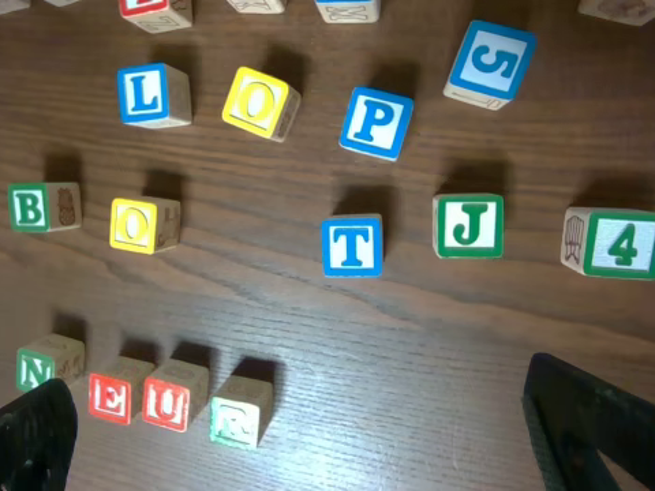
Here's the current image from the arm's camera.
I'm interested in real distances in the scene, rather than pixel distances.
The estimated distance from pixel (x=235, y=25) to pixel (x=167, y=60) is 4.8 centimeters.
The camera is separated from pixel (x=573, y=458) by 8.7 centimeters.
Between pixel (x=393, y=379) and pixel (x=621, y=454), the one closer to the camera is pixel (x=621, y=454).
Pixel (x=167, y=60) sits 26.1 centimeters from the camera.
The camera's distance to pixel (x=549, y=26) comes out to 22.9 centimeters.
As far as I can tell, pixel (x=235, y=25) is 25.2 centimeters from the camera.
